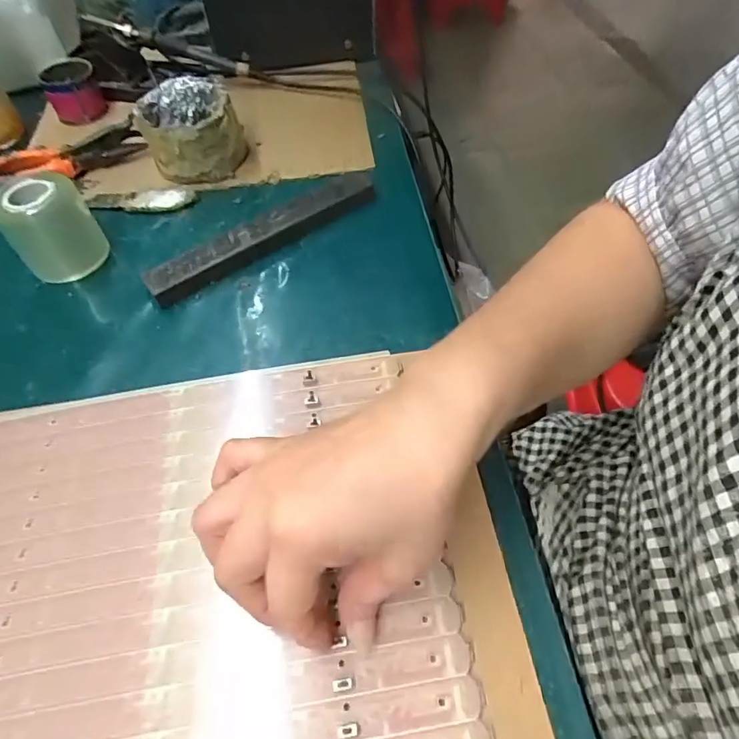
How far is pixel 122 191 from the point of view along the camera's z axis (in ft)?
1.623

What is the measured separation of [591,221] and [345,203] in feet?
0.694

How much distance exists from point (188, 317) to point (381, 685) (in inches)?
11.33

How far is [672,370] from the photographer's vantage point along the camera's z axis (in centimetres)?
24.7

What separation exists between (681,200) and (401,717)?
28.2cm

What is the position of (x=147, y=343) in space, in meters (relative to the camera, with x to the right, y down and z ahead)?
(-0.167, -0.019, 0.379)

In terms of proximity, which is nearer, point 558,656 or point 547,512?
point 558,656

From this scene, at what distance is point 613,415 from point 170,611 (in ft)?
1.179

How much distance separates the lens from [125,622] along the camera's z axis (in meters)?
0.254

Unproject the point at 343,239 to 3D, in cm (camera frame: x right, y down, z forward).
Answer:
(-2.2, -11.1, 43.1)

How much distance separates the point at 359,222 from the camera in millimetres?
440

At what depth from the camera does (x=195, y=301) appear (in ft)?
1.326

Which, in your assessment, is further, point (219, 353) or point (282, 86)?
point (282, 86)

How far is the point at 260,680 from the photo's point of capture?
9.26 inches

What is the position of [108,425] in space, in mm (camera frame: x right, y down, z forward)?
(-168, 36, 325)

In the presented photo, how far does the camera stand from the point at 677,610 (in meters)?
0.226

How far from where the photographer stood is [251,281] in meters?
0.407

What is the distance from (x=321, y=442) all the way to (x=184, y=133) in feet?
1.193

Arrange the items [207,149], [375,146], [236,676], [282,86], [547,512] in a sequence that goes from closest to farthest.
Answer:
[236,676], [547,512], [207,149], [375,146], [282,86]

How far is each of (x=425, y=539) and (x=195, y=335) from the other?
0.256 m

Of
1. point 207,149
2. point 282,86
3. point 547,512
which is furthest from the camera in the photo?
point 282,86

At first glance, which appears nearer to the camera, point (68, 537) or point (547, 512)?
point (68, 537)

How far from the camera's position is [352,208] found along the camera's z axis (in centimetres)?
44.3
